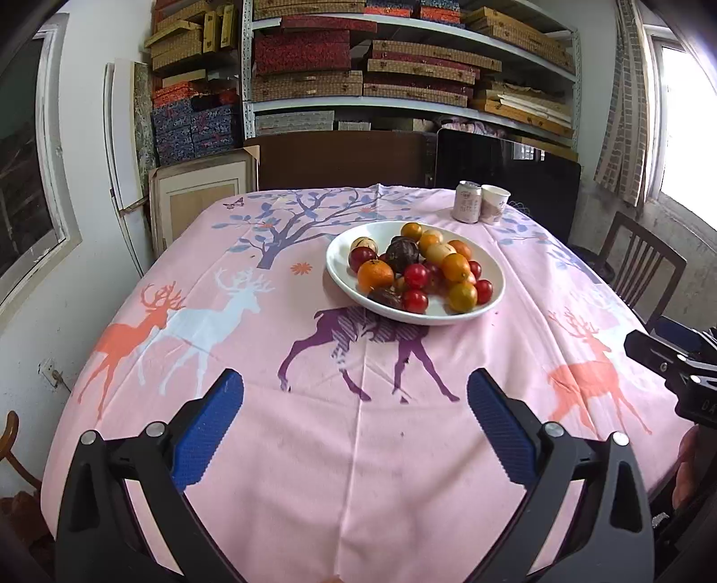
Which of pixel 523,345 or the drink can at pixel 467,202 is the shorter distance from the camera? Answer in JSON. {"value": "pixel 523,345"}
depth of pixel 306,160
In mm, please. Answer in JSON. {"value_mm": 1212}
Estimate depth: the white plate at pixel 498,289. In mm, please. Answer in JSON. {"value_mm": 335}
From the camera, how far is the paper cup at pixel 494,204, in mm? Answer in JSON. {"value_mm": 558}
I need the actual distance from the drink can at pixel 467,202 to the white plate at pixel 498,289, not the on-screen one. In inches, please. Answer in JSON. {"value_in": 12.3}
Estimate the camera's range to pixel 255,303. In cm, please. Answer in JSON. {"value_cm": 34.3}
